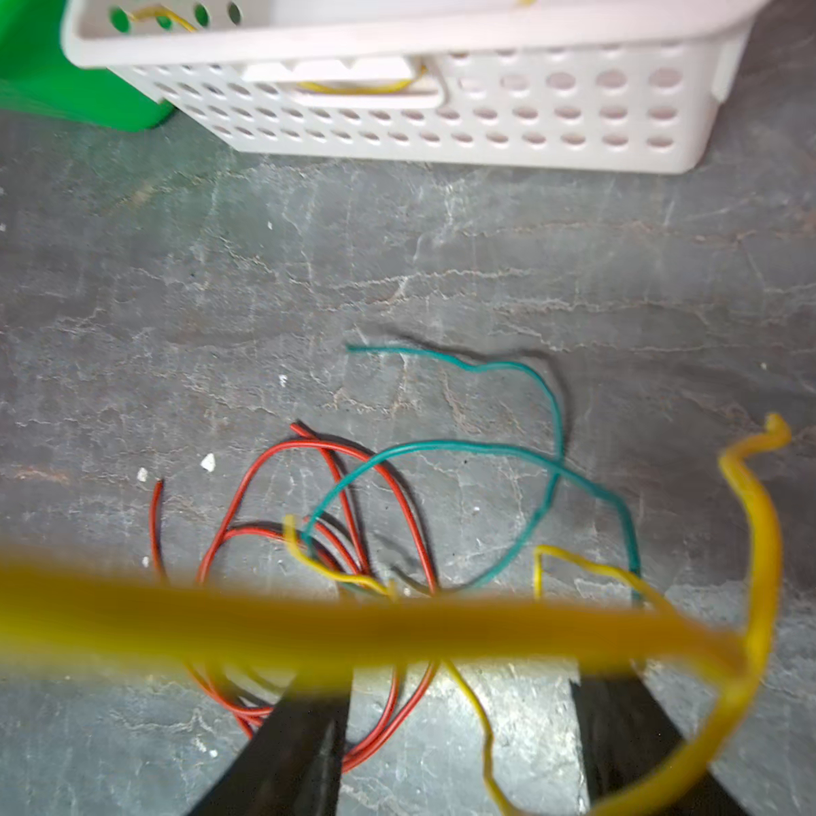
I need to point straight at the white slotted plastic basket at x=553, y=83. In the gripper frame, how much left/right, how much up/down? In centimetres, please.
right by 2.8 cm, up by 10.6 cm

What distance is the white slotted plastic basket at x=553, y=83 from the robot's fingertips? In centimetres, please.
approx 15.2 cm

